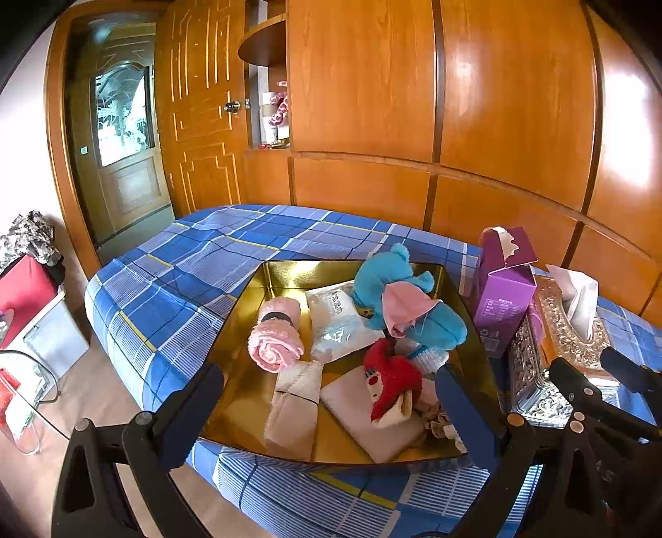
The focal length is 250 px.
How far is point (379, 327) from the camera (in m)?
0.262
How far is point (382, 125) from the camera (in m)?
0.477
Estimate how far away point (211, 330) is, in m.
0.323
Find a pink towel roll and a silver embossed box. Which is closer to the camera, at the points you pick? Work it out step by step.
Pink towel roll: at (274, 340), depth ≈ 21.9 cm
Silver embossed box: at (534, 346), depth ≈ 17.9 cm
Depths: 17.9 < 21.9
Closer to the camera: silver embossed box
